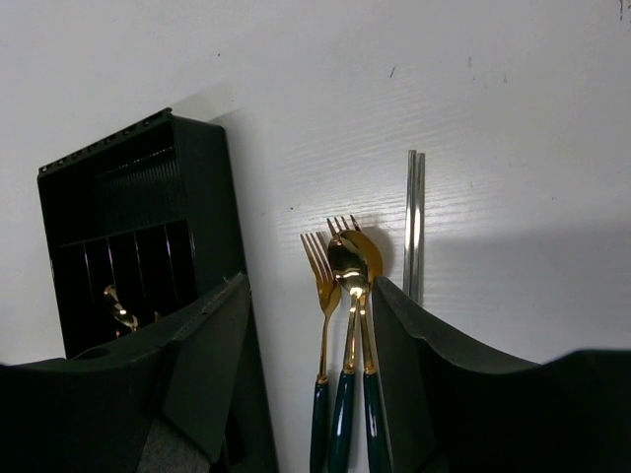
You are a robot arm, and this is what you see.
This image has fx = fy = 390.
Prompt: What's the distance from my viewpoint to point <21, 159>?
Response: 51.0 cm

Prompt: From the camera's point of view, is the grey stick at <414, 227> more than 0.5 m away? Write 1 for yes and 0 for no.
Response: 0

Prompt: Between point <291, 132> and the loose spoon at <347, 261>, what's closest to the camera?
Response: The loose spoon at <347, 261>

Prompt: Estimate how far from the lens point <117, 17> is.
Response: 38.0 cm

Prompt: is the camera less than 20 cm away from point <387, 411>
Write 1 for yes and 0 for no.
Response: 1

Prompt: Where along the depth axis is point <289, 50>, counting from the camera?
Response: 28.1 cm

